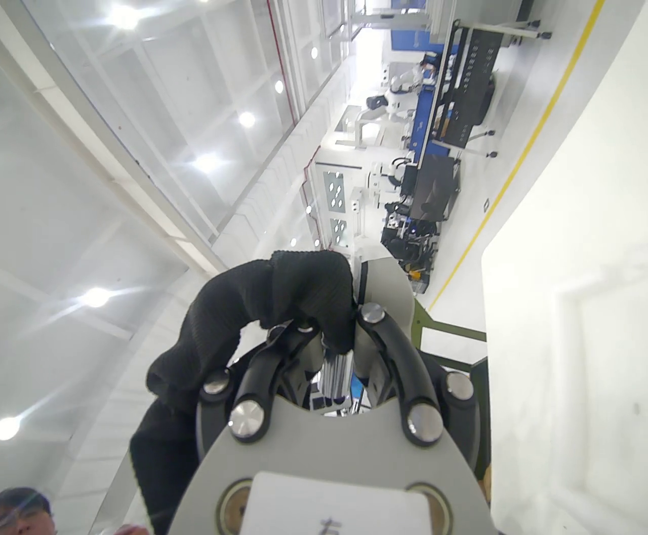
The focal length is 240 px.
Input: the depth at the surface at (x=136, y=23)?
Output: Looks like 2.3 meters.
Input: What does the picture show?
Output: It shows a gripper with a black fabric-like item at its fingers, in a brightly lit room with equipment in the background.
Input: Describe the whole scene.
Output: A grey and black gripper is holding something black and fabric-like in a bright indoor workspace. The view is tilted, with a white ceiling and lights on the left and a pale floor with a yellow line on the right. Carts and other equipment stand in the background, and part of a person's head shows in the lower left corner.
Input: which one closer to camera, the surface at (x=463, y=265) or the surface at (x=227, y=112)?
Output: The surface at (x=463, y=265), I think.
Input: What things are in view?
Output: A grey and black gripper, a black fabric-like item, ceiling lights, carts and equipment, a yellow floor line, a white surface and part of a person's head.
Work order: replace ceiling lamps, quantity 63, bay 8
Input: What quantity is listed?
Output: 63 lamps
